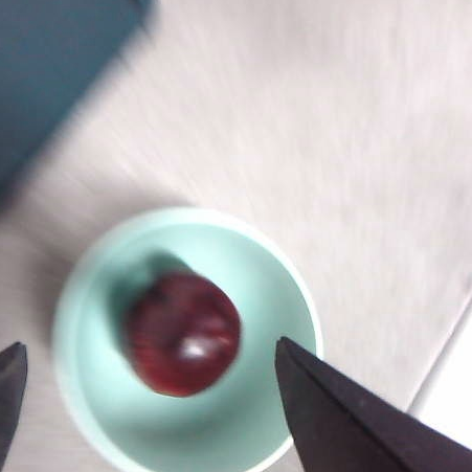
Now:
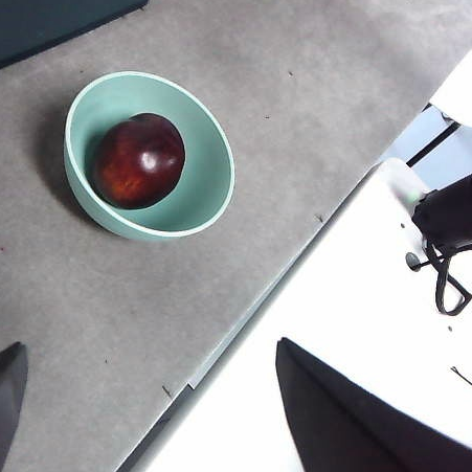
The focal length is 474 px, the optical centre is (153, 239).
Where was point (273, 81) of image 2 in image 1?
[368, 70]
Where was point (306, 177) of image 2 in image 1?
[439, 218]
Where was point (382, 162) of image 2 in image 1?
out of view
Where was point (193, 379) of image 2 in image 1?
out of view
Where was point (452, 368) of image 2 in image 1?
out of view
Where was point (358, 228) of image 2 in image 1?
out of view
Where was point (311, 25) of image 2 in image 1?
out of view
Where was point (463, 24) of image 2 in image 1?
out of view
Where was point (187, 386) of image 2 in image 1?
out of view
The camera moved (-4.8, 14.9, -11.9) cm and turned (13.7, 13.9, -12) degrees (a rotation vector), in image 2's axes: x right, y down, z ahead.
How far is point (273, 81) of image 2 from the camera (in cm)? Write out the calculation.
Same point in image 1: (368, 70)
Lens distortion: small
With the camera's turn undone = (368, 70) rotated by (-13.7, -13.9, 12) degrees = (250, 228)
Disparity in y = 228 - 81 = 147 px
Pixels from centre = 228 - 239 = -11 px
Depth = (focal length × move down - pixels from centre × move ahead) / disparity = (474 × 14.9 - (-11) × (-11.9)) / 147 = (7062.6 - 130.9) / 147 = 6931.7 / 147 = 47.2 cm
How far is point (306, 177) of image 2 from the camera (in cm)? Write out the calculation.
Same point in image 1: (439, 218)
Lens distortion: small
With the camera's turn undone = (439, 218) rotated by (-13.7, -13.9, 12) degrees = (293, 373)
Disparity in y = 373 - 177 = 196 px
Pixels from centre = 373 - 239 = 134 px
Depth = (focal length × move down - pixels from centre × move ahead) / disparity = (474 × 14.9 - 134 × (-11.9)) / 196 = (7062.6 - (-1594.6)) / 196 = 8657.2 / 196 = 44.2 cm
